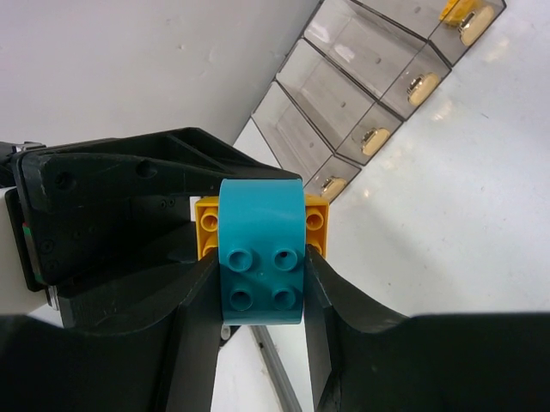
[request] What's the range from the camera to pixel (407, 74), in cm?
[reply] 38.5 centimeters
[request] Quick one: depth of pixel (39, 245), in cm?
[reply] 14.4 centimeters
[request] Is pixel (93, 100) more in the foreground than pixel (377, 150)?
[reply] no
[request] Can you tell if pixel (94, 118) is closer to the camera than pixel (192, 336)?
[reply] no
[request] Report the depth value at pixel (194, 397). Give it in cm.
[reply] 8.4 centimeters
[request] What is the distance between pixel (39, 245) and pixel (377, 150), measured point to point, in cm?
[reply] 40.5 centimeters
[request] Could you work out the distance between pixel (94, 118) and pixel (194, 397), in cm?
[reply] 71.0 centimeters
